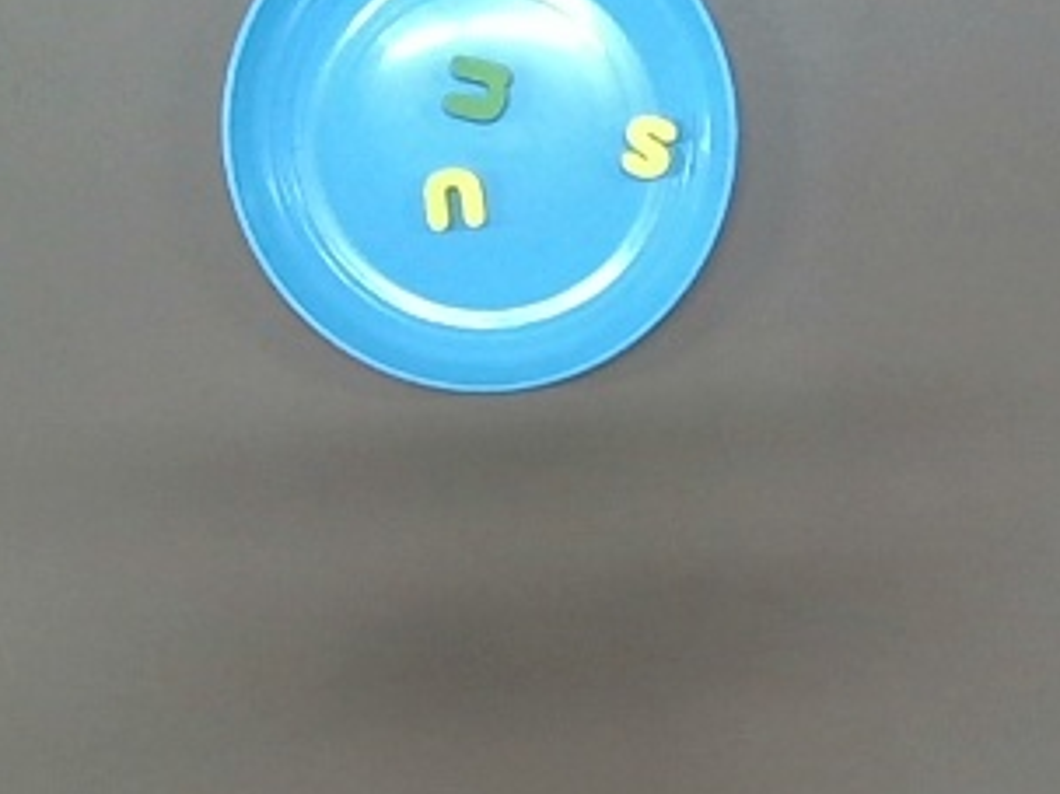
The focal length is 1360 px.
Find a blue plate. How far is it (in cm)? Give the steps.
Position in the image: (481, 134)
Opposite edges: (225, 131), (736, 131)
Size in pixels = 736 − 225 = 511 px
Physical size ≈ 19.7 cm
Distance = focal length × physical size ÷ size in pixels = 1360 × 19.7 ÷ 511 = 52.4 cm
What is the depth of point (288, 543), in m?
0.579
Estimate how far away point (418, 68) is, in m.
0.531
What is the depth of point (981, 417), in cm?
57.1
